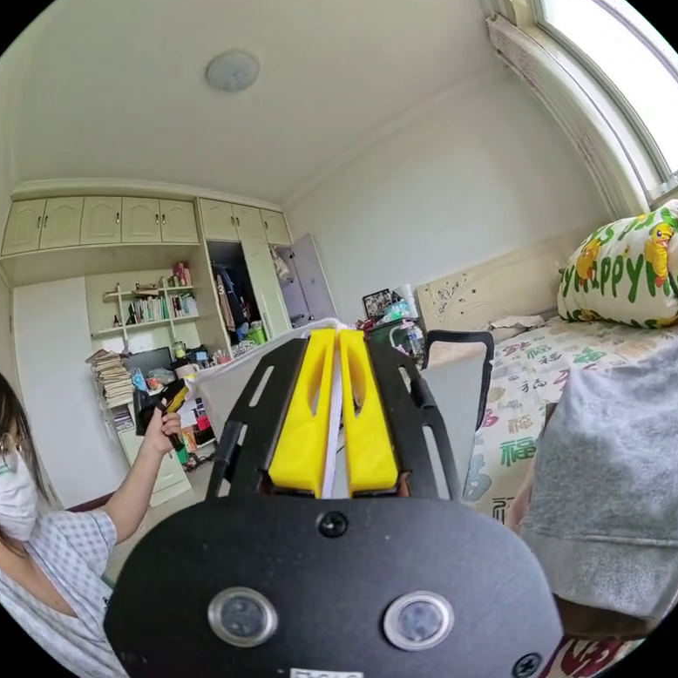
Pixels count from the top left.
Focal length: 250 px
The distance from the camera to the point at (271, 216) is 10.5ft.
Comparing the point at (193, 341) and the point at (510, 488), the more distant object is the point at (193, 341).
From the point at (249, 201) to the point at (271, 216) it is 1.3ft.
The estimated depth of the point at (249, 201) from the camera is 9.7ft.
